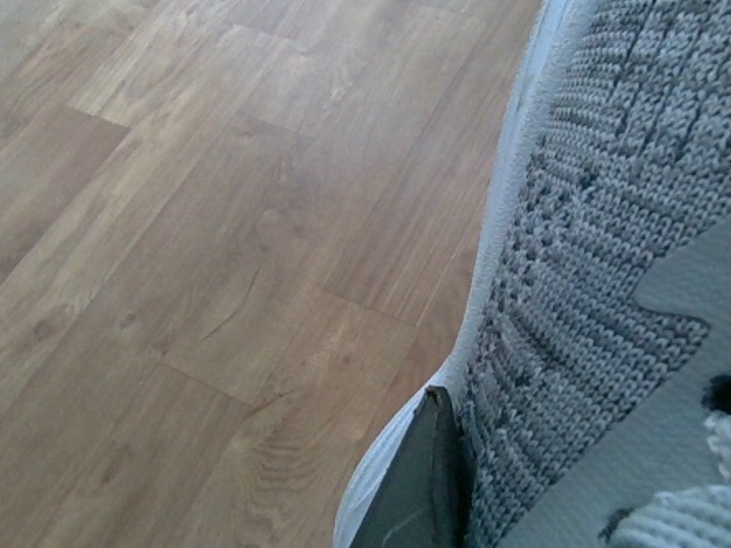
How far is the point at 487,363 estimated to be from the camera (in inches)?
3.25

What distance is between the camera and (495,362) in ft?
0.263

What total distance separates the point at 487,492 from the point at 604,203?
0.113 feet

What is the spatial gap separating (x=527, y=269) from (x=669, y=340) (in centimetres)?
2.1

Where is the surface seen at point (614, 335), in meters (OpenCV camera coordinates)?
(0.025, 0.006, 0.064)

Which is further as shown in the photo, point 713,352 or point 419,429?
point 419,429

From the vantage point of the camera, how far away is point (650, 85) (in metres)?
0.068

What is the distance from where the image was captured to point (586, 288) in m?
0.068

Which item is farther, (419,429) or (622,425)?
(419,429)

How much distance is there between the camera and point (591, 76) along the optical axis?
0.078m

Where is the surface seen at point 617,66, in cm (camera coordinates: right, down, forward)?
(2.9, -2.4, 7.4)

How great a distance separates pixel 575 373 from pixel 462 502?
0.072 ft

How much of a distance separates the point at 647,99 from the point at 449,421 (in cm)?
4.7

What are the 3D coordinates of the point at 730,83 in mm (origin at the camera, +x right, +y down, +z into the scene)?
(35, -18, 61)

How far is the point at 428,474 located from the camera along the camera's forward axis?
0.076m

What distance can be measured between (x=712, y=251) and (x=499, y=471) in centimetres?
3.3

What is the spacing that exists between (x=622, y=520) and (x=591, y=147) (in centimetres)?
4.0

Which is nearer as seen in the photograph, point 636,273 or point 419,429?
point 636,273

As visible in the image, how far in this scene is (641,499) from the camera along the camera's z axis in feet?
0.196

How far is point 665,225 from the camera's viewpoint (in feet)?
0.205

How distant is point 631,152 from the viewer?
6.8 centimetres
